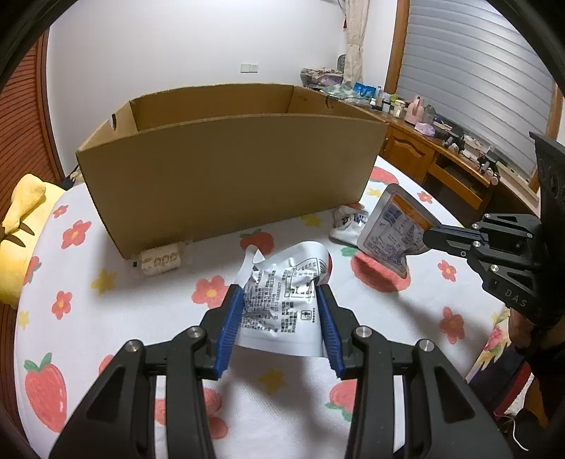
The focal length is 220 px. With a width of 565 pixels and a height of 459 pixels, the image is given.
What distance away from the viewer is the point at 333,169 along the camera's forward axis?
222mm

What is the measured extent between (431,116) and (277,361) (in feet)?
5.901

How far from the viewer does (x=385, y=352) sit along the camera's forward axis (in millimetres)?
64

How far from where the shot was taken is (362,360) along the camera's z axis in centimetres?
6.5

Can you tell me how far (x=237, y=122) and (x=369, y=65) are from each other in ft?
7.296

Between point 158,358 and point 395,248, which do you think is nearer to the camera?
point 158,358

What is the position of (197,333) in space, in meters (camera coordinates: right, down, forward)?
(-0.032, 0.038, 0.074)

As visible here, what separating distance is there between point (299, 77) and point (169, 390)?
2.452m

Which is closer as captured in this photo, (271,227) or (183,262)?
(183,262)

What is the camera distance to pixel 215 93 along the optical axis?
0.300 meters

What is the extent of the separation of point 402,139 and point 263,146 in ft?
4.559

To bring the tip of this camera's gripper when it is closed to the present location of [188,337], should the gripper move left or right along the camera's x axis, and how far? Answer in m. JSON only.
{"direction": "left", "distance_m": 0.035}

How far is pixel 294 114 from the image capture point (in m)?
0.157

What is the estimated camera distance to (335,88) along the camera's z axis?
160.7cm

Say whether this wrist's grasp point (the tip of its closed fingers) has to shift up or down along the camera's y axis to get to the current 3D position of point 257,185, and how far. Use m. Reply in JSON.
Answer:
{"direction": "up", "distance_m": 0.079}

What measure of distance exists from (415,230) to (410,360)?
131 millimetres

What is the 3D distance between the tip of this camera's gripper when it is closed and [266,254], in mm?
83

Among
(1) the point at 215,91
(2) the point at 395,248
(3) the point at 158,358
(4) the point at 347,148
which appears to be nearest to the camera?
(3) the point at 158,358

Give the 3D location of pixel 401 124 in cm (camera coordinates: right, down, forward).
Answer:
(82.6, -75.1, 118.4)

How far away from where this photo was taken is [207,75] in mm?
1463

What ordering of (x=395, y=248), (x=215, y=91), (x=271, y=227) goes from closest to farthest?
(x=395, y=248), (x=271, y=227), (x=215, y=91)

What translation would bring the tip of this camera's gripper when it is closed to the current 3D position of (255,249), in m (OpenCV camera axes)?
(-0.016, -0.025, 0.011)

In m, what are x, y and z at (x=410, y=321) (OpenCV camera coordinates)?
(0.124, 0.084, 0.169)

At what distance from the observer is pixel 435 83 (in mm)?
1059

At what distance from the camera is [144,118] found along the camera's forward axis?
0.880 ft

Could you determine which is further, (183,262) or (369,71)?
(369,71)

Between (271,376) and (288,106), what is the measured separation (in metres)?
0.426
